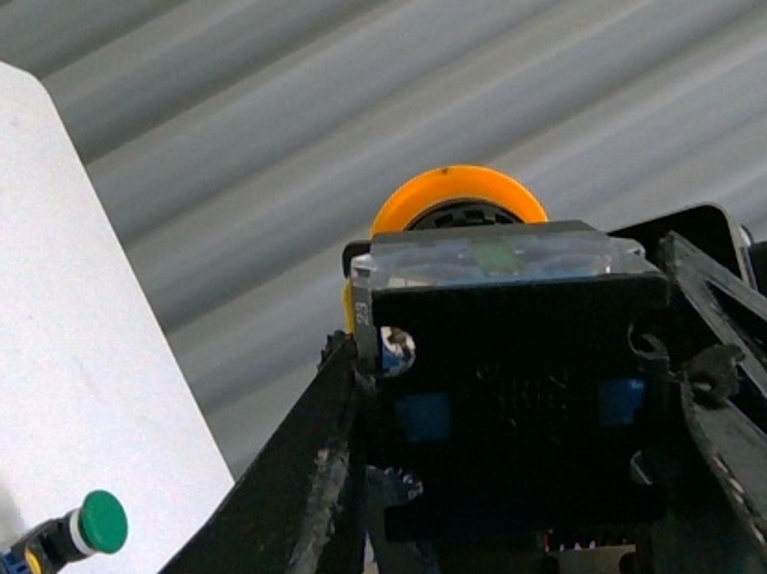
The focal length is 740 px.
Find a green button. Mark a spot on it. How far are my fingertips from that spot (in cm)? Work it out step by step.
Where the fingertips would meet: pixel (492, 367), depth ≈ 10.2 cm
Green button: pixel (100, 519), depth ≈ 39.2 cm
Ahead = object depth − fingertip depth = 39.2 − 10.2 = 29.0 cm
Right of the fingertips ≈ -18.4 cm
Down from the fingertips ≈ 14.3 cm
Straight-line distance = √(ahead² + right² + down²) = √(29.0² + (-18.4)² + 14.3²) = 37.2 cm
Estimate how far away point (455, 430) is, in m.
0.09
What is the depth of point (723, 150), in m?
0.94
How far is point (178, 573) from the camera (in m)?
0.06
